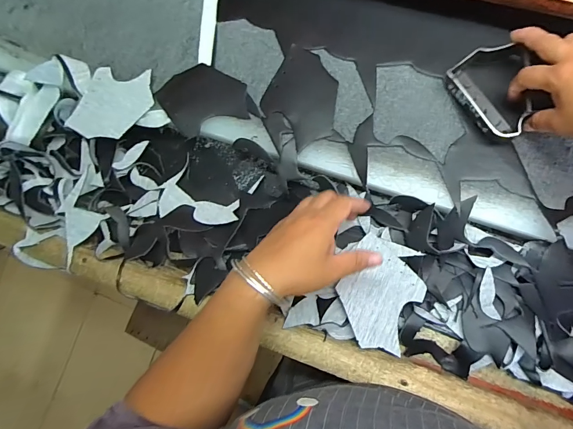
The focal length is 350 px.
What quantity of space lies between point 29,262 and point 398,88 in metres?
0.53

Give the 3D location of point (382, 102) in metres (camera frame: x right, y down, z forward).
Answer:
(0.125, -0.145, 0.440)

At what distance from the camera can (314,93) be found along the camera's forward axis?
0.46 m

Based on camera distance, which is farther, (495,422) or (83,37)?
(83,37)

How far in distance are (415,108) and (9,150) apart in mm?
558

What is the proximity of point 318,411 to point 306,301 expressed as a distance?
175 millimetres

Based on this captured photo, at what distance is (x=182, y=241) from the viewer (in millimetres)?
481

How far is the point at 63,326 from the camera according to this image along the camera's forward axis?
1.53 metres

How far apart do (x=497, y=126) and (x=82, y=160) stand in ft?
1.85

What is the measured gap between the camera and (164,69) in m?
0.53

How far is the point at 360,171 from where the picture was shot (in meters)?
0.43

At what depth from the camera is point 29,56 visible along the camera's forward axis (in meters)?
0.57

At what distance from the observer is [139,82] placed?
52.6 centimetres

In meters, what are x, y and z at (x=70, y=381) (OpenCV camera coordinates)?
(-0.854, 0.671, 1.508)

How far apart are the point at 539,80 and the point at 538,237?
173 millimetres

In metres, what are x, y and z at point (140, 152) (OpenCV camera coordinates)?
(-0.207, -0.090, 0.533)

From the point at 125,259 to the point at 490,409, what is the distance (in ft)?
1.54

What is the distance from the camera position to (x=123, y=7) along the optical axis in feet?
1.82

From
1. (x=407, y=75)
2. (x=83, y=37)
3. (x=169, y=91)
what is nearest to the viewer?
(x=407, y=75)

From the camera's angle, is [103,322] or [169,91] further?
[103,322]

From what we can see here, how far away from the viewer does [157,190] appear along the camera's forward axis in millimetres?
518

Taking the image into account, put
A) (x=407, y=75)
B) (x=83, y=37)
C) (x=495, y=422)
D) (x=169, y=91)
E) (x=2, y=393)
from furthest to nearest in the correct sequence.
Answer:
(x=2, y=393), (x=83, y=37), (x=169, y=91), (x=407, y=75), (x=495, y=422)
